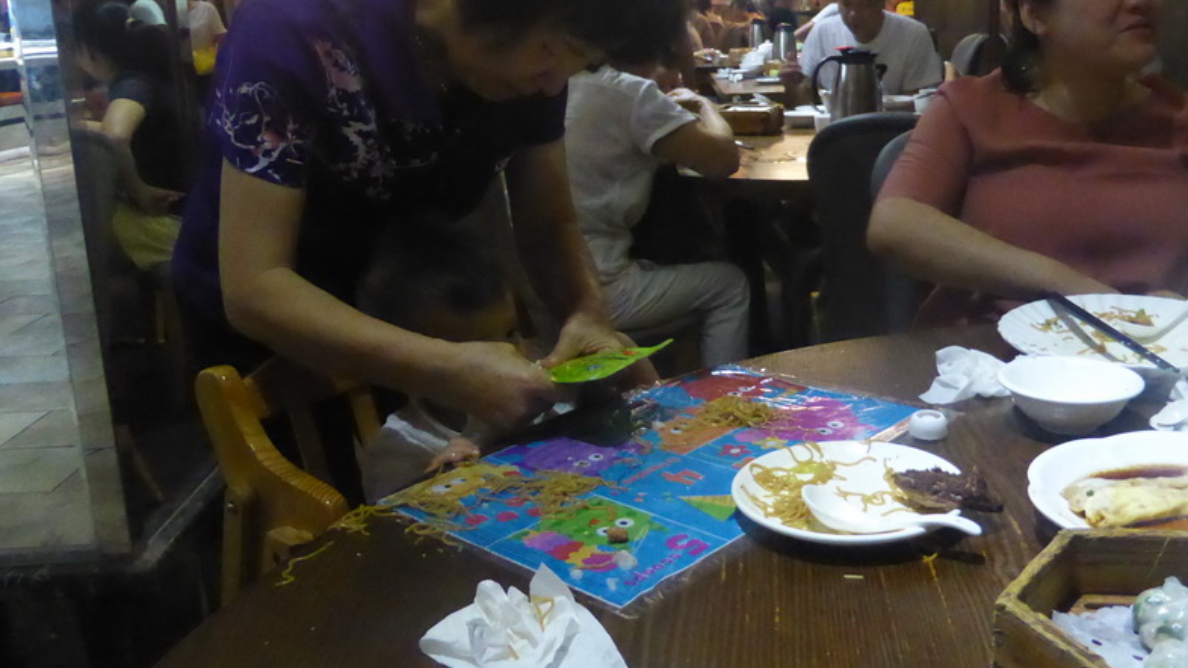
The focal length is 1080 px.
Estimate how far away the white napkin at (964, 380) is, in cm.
141.6
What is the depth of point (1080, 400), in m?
1.29
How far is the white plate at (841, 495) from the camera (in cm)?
114.1
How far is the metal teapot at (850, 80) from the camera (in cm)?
384.2
